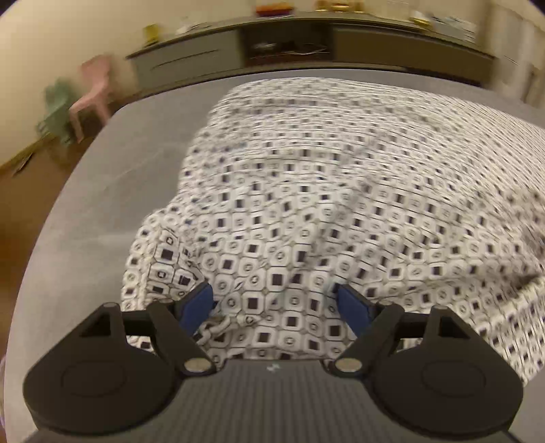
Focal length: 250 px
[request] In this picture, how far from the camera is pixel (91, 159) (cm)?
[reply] 25.9 centimetres.
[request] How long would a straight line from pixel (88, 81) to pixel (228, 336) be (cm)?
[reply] 197.9 centimetres.
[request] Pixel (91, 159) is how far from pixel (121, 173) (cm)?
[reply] 9.0 centimetres.
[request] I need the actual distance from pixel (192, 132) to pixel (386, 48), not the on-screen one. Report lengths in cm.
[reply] 127.1 centimetres.
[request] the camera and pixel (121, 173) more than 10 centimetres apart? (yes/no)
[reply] Yes.
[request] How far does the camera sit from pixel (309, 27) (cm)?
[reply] 104.6 centimetres.
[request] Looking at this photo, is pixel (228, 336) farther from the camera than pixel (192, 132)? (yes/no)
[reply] No.
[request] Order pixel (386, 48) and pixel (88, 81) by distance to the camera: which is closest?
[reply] Pixel (386, 48).
